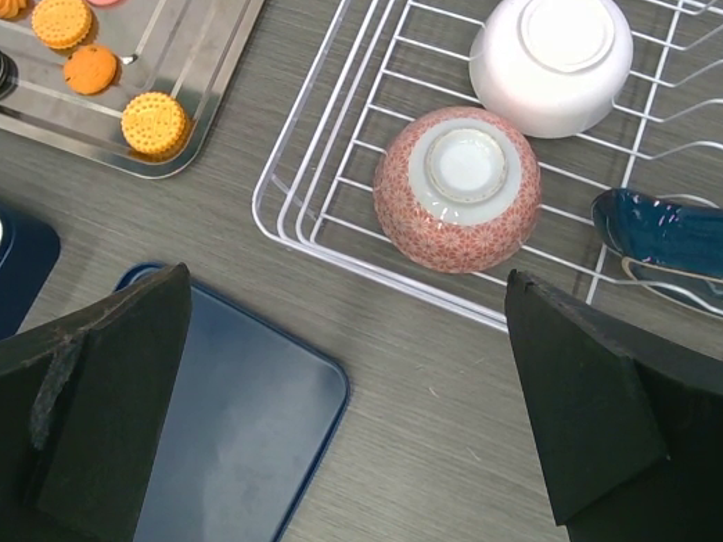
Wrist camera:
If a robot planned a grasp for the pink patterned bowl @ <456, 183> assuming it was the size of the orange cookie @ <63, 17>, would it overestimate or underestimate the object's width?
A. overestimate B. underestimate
B
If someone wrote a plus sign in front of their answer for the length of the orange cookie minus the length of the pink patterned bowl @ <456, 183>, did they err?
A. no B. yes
B
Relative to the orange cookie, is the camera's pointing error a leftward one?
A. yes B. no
B
